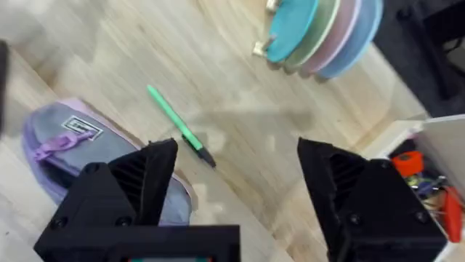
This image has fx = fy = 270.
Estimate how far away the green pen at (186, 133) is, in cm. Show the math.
Real size ≈ 14.4 cm
Edge pixels: (147, 86), (213, 166)
Size in pixels = sqrt((213 - 147)^2 + (166 - 86)^2) = 104 px
Distance from the camera = focal length * real size / size in pixels = 270 * 14.4 / 104 = 37.4 cm
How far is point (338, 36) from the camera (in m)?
0.29
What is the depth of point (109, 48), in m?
0.37
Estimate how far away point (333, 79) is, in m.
0.41
